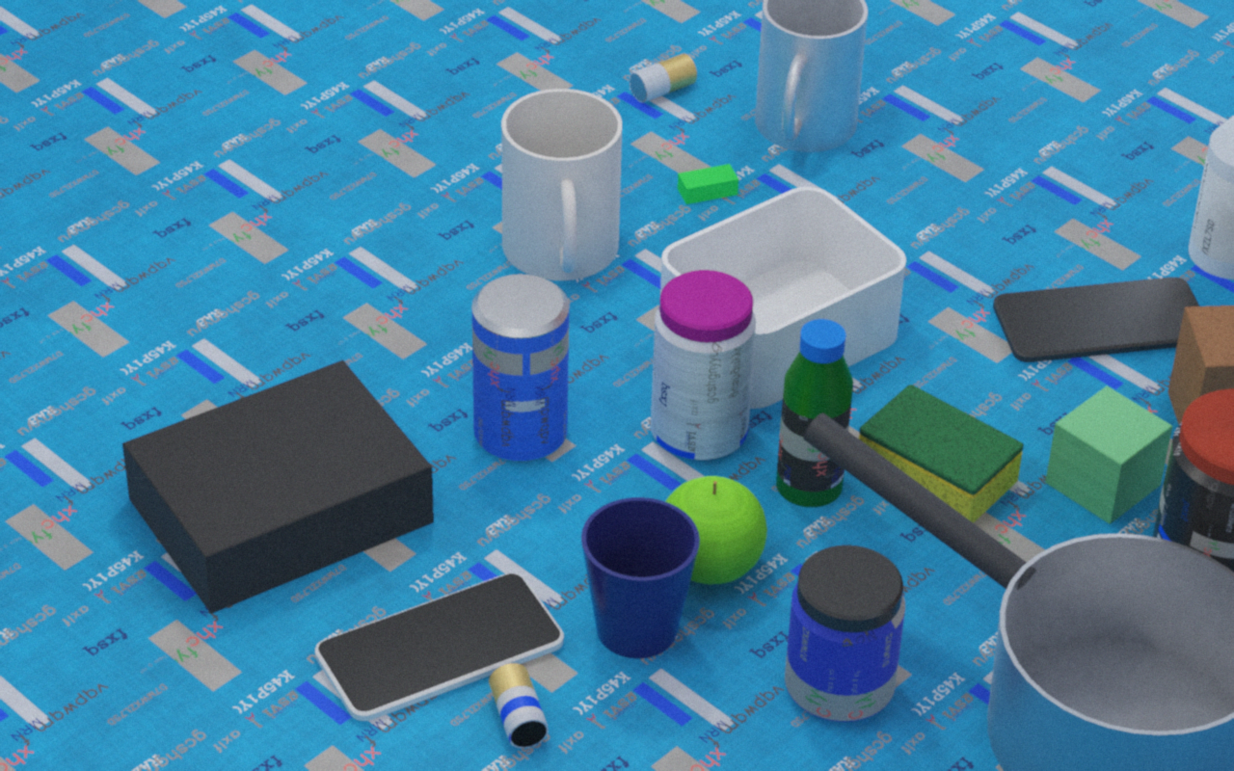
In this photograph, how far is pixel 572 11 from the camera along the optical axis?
2.41 m

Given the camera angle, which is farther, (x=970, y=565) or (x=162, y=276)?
(x=162, y=276)

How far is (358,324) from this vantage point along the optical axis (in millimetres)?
2098

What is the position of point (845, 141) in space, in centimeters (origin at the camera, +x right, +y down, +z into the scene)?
(18.2, -19.5, 227.8)

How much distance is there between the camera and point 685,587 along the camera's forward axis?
5.984ft

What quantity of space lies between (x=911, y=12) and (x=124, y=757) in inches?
39.81

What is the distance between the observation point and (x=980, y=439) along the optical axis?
1.97 m

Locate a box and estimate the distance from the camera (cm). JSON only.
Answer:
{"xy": [278, 485], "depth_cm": 189.0}

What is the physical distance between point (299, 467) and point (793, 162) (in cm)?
55.1

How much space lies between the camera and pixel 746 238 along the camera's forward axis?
2110 mm

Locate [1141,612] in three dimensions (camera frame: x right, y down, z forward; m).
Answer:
(0.341, 0.147, 1.851)

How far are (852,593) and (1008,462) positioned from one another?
0.24m

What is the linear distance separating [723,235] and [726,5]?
0.39 meters

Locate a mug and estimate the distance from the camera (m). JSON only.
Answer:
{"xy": [561, 194], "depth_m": 2.087}

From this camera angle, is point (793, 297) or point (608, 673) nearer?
point (608, 673)

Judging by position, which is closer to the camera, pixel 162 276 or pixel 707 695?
pixel 707 695

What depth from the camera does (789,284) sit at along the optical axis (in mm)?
2139

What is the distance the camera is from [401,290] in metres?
2.13

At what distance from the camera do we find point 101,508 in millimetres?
1947
